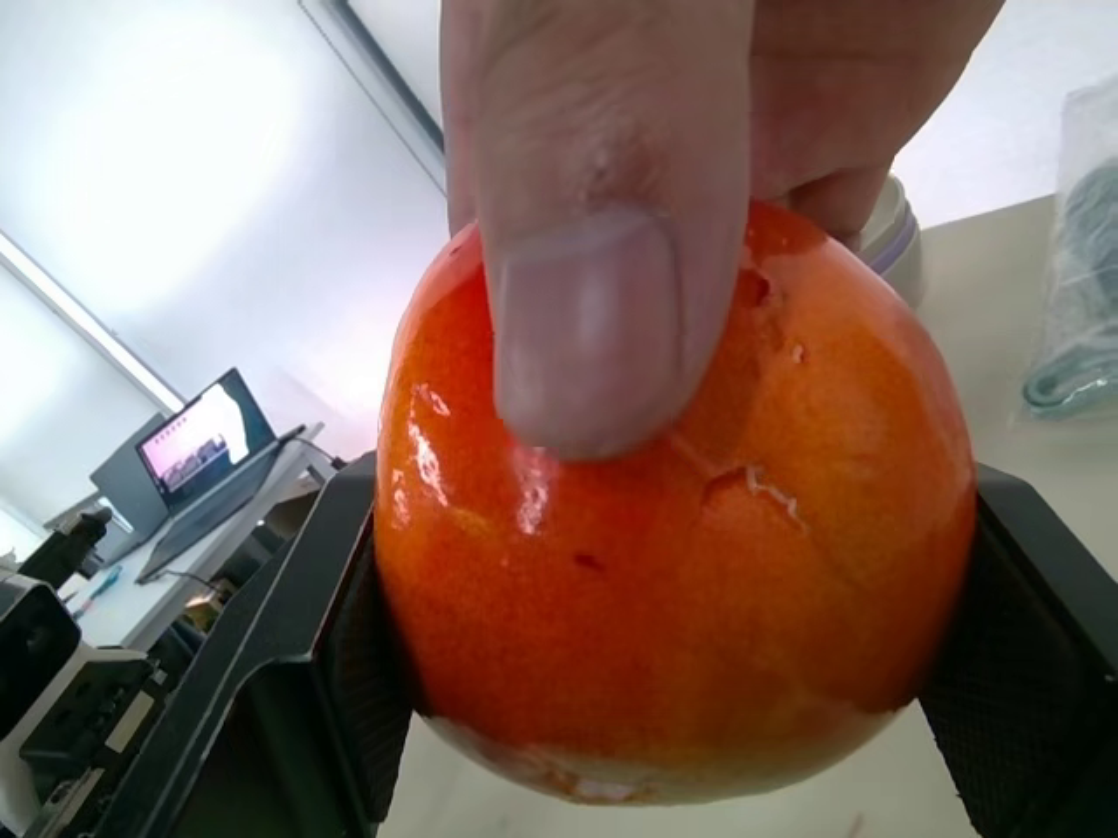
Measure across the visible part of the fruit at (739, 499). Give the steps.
Actual size: about 5.8 cm
Endpoints: (375, 532), (974, 479)
Size in the image = sqrt((974 - 375)^2 + (532 - 479)^2) = 601 px
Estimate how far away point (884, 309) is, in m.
0.067
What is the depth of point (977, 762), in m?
0.070
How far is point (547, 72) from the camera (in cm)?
5.5
